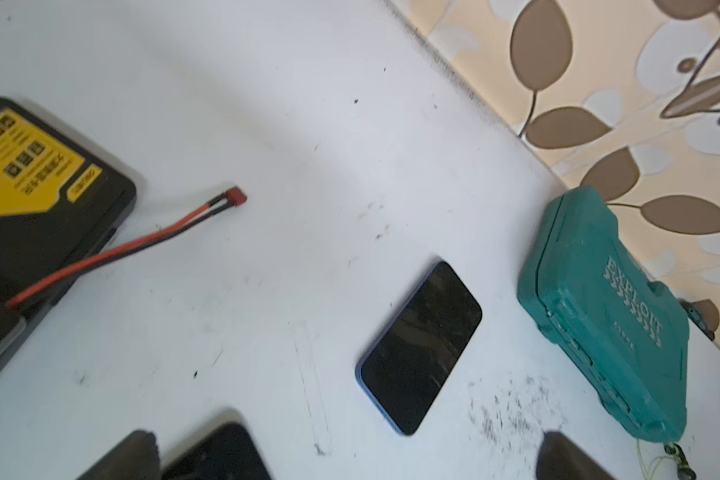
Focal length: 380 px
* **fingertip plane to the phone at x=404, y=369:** 0.177 m
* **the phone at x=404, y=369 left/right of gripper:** Right
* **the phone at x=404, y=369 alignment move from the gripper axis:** Right by 0.047 m, down by 0.149 m
